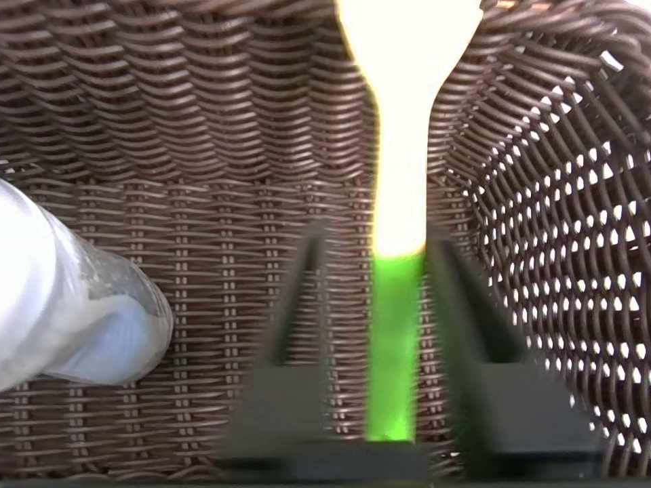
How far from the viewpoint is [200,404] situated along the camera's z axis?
0.614ft

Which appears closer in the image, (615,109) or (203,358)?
(615,109)

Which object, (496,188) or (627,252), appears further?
(496,188)

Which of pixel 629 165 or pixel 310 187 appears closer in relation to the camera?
pixel 629 165

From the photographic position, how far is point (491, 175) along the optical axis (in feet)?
0.660

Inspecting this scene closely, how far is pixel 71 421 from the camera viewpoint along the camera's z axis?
0.590ft

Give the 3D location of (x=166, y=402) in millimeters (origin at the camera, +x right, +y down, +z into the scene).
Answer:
(-67, 67, 186)

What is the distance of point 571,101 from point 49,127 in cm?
19.7

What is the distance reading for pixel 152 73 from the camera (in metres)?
0.150

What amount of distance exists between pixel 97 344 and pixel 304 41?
0.356 feet

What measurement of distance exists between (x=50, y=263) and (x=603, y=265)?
0.540ft

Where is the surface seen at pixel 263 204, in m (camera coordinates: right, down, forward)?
(-0.030, -0.019, 0.212)

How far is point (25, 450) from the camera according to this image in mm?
176

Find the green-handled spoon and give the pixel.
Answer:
(395,339)

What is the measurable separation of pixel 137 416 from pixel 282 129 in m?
0.134

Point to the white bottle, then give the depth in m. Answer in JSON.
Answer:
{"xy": [28, 271], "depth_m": 0.074}

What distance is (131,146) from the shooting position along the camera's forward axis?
185 millimetres

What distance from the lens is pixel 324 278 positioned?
0.205m

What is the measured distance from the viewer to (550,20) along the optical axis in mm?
136
